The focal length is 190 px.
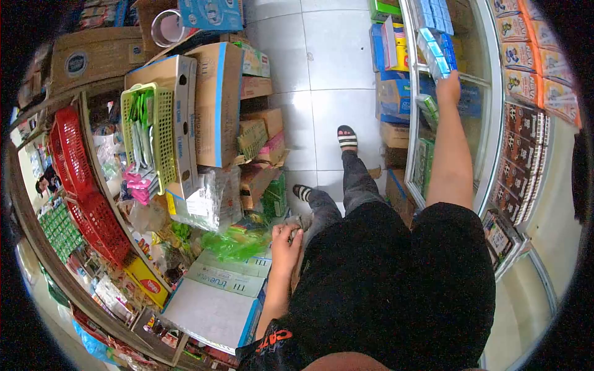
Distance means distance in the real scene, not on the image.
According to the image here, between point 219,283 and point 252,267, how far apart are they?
0.19 m

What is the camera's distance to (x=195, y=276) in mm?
758

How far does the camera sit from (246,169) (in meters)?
0.76

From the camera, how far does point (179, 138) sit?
0.46 meters

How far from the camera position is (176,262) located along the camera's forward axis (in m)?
0.94

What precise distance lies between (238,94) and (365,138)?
77.8cm

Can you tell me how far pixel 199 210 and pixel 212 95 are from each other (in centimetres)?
40.1

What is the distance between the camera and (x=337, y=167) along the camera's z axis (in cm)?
114.0

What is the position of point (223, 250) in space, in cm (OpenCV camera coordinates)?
(-30.0, 30.0, 68.4)

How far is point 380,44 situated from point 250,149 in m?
0.77

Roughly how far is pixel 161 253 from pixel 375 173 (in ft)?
4.80

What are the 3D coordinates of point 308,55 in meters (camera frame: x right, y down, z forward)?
(0.060, -0.693, 0.935)

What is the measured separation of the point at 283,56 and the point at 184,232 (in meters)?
1.09

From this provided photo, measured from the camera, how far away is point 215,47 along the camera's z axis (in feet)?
1.42

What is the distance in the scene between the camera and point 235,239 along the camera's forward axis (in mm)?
716

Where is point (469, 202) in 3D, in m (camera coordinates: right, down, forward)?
(0.276, 0.042, 0.210)

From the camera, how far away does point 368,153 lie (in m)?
1.11

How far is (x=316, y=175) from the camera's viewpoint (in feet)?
4.08
